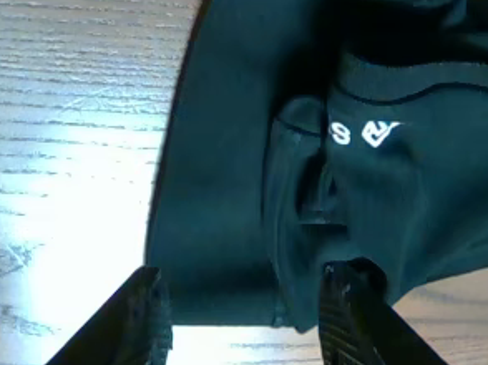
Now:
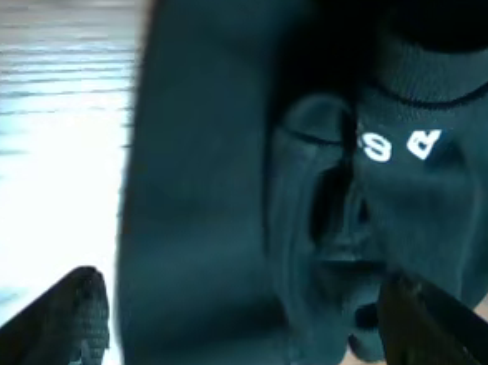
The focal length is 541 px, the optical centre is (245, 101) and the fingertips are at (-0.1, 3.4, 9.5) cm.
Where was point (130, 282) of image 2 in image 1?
[158, 239]
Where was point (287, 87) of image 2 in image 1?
[285, 92]
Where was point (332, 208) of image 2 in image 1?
[311, 186]
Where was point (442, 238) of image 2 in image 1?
[392, 215]
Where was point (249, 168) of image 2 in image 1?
[254, 153]
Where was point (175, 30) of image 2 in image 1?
[207, 46]
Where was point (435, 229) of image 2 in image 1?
[386, 207]
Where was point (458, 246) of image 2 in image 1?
[405, 224]
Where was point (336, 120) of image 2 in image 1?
[316, 117]
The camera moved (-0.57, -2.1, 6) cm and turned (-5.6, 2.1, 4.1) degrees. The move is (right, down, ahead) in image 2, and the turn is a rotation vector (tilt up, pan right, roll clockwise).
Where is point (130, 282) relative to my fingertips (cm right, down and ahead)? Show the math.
Same point in image 1: (158, 239)
Lens distortion: small
Without the rotation = (158, 239) rotated by (5.6, -2.1, -4.1) degrees = (148, 191)
Shift in y = 191 - 282 = -91 px
Pixels from centre = 191 - 101 = 90 px
Depth = (focal length * move down - pixels from centre * move ahead) / shift = (541 * (-2.1) - 90 * 6) / (-91) = (-1136.1 - 540) / (-91) = -1676.1 / (-91) = 18.4 cm
Right of the camera = (x - centre x) * depth / focal length = (130 - 245) * 18.4 / 541 = -3.9 cm
Down from the camera = (y - centre y) * depth / focal length = (282 - 101) * 18.4 / 541 = 6.2 cm
From the fingertips = (right, down, depth) - fingertips = (-3.9, 6.2, 18.4) - (-0.1, 3.4, 9.5) = (-3.8, 2.8, 8.9) cm
Would closing now pinch that exact spot? no
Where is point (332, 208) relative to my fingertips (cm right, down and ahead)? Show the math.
Same point in image 1: (311, 186)
Lens distortion: small
Without the rotation = (311, 186) rotated by (5.6, -2.1, -4.1) degrees = (294, 128)
Shift in y = 128 - 208 = -80 px
Pixels from centre = 128 - 101 = 27 px
Depth = (focal length * move down - pixels from centre * move ahead) / shift = (541 * (-2.1) - 27 * 6) / (-80) = (-1136.1 - 162) / (-80) = -1298.1 / (-80) = 16.2 cm
Right of the camera = (x - centre x) * depth / focal length = (332 - 245) * 16.2 / 541 = 2.6 cm
Down from the camera = (y - centre y) * depth / focal length = (208 - 101) * 16.2 / 541 = 3.2 cm
From the fingertips = (right, down, depth) - fingertips = (2.6, 3.2, 16.2) - (-0.1, 3.4, 9.5) = (2.7, -0.2, 6.7) cm
Would closing now pinch that exact spot? no
